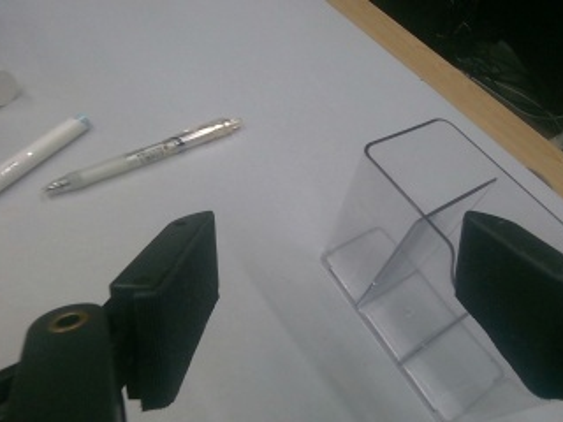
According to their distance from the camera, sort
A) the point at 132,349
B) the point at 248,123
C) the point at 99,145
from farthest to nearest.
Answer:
1. the point at 248,123
2. the point at 99,145
3. the point at 132,349

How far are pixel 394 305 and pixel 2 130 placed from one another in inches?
11.81

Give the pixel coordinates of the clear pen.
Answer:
(145, 155)

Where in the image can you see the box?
[421,264]

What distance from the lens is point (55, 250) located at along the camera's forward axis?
23.2 centimetres

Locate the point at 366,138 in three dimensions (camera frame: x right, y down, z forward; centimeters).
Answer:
(7.6, -6.5, 33.8)

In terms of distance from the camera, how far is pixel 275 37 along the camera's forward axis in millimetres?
415

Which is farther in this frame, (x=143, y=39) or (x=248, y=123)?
(x=143, y=39)

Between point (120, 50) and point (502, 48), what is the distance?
1.999 meters

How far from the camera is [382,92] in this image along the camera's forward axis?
1.256 feet

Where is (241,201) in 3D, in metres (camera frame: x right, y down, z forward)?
(-0.028, -0.007, 0.275)

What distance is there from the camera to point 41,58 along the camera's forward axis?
0.334 metres

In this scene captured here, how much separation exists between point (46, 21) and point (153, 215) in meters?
0.252

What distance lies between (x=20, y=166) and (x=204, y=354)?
0.572 feet

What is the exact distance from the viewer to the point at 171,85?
341 mm

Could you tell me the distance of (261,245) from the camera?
25.6cm

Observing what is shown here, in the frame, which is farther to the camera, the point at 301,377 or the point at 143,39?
the point at 143,39

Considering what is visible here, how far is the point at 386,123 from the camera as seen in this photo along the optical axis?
35.3cm

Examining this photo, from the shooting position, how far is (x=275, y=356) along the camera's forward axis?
0.704ft
